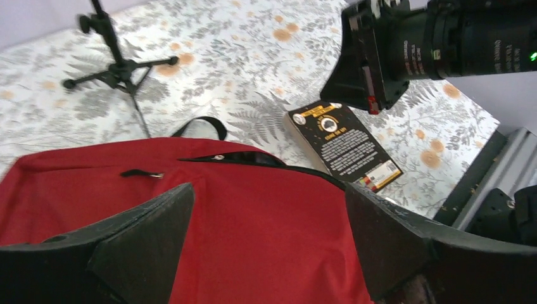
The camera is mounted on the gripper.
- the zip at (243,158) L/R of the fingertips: left
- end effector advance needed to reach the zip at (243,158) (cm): 14
